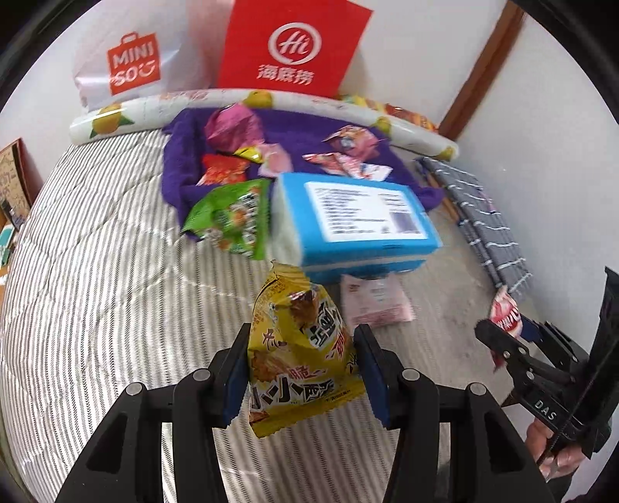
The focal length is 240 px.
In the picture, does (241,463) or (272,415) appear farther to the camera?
(241,463)

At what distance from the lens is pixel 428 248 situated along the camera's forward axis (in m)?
0.215

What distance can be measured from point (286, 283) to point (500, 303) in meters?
0.187

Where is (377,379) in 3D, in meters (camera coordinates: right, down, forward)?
(0.026, 0.040, 0.077)

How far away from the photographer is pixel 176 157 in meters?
0.203

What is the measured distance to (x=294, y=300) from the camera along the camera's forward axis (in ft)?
0.283

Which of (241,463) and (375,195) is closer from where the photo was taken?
(241,463)

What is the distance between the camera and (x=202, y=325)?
0.168 meters

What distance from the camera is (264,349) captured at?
0.292 feet

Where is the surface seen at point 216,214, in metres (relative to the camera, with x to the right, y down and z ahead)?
(-0.064, -0.039, 0.158)

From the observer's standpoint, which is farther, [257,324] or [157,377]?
[157,377]

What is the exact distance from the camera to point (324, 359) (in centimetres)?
9.1

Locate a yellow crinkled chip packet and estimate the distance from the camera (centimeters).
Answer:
(300, 348), 8.7 centimeters

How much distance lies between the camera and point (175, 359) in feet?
0.486

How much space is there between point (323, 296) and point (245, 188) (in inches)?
5.33

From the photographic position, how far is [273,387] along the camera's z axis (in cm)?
9.1

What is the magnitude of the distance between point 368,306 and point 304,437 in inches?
4.80

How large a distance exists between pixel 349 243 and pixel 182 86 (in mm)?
367

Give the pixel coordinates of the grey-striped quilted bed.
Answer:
[97,290]
